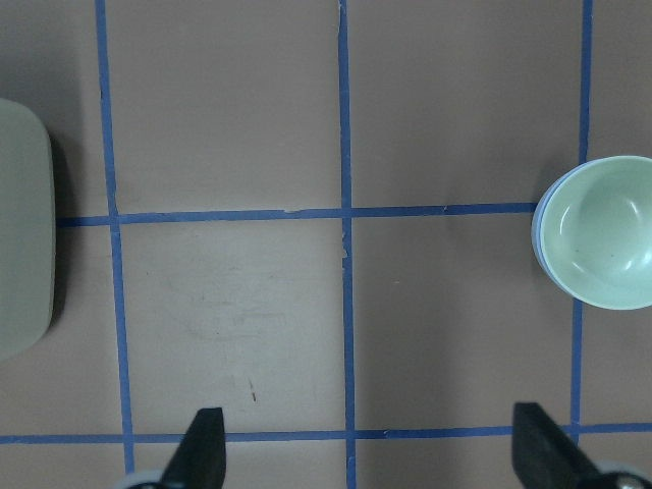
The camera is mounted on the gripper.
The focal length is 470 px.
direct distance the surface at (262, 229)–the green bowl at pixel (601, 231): 34.8 centimetres
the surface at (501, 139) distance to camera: 47.7 centimetres
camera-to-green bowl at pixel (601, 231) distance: 48.2 centimetres
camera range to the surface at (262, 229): 48.6 centimetres
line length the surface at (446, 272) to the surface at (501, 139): 14.6 centimetres
